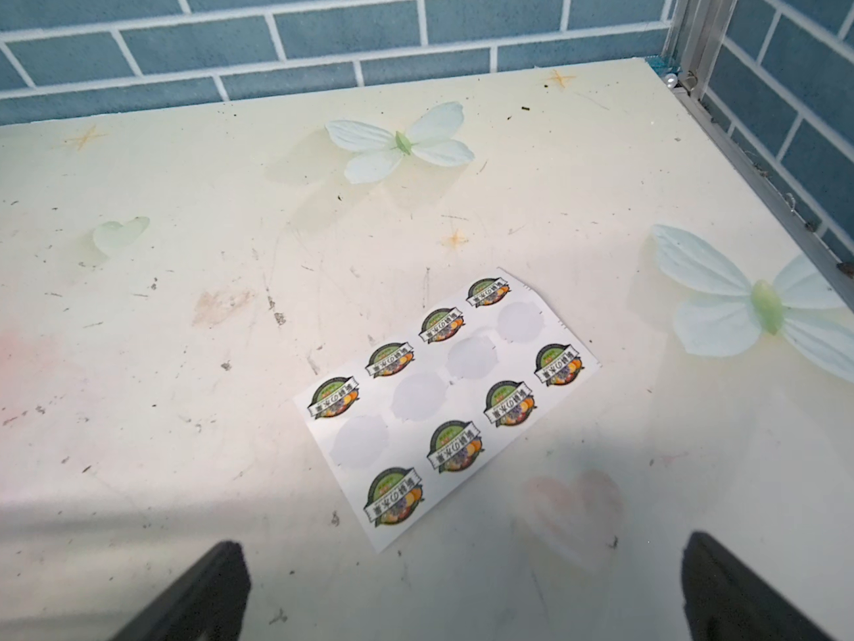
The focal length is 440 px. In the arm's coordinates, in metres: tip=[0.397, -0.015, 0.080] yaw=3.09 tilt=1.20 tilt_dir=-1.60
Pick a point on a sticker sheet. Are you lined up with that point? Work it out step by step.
Sticker sheet: at (448, 404)
Spot straight below the gripper: (464, 617)
Offset right in the picture: about -0.006 m
Offset up in the picture: about 0.073 m
Picture right, in the arm's axes = (cos(yaw), sin(yaw)) = (cos(3.09), sin(3.09)) = (-0.999, 0.052)
Picture up, in the arm's axes = (-sin(yaw), cos(yaw)) = (-0.052, -0.999)
Move = offset right * picture right + offset up * picture up = -0.006 * (-0.999, 0.052) + 0.073 * (-0.052, -0.999) = (0.002, -0.073) m
Target = tip + move = (0.397, -0.015) + (0.002, -0.073) = (0.399, -0.088) m
Distance to move = sqrt(0.002^2 + (-0.073)^2) = 0.073 m
Lined up (within 0.02 m)? 0.073 >= 0.02, so no
